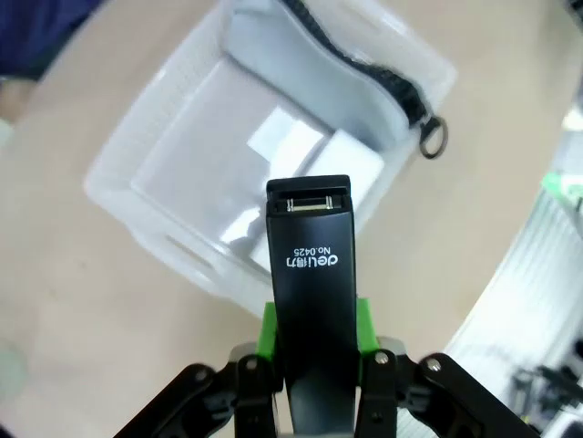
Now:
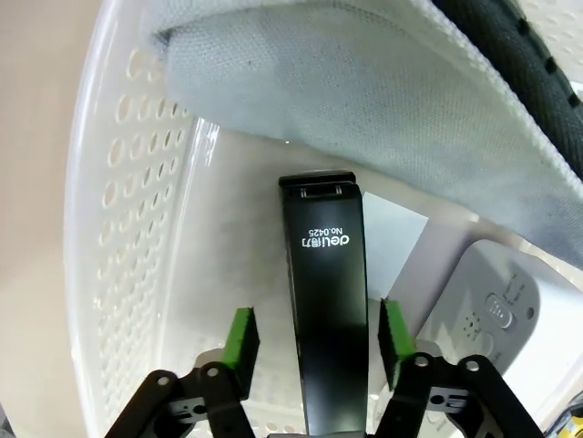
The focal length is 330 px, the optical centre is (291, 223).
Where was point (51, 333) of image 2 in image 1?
[78, 150]
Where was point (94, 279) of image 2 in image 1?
[172, 71]
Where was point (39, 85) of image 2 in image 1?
[154, 25]
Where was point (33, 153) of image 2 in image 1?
[135, 51]
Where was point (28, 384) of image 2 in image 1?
[21, 198]
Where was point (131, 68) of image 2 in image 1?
[220, 19]
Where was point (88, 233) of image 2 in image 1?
[184, 53]
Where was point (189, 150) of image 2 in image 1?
[213, 69]
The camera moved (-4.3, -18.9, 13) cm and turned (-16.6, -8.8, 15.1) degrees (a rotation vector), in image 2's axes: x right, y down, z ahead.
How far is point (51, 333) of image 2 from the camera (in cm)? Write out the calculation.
Same point in image 1: (78, 150)
Lens distortion: too large to triangulate
Depth by eye ≈ 18.1 cm
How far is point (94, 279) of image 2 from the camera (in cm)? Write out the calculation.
Same point in image 1: (172, 71)
Lens distortion: too large to triangulate
Depth by eye ≈ 9.1 cm
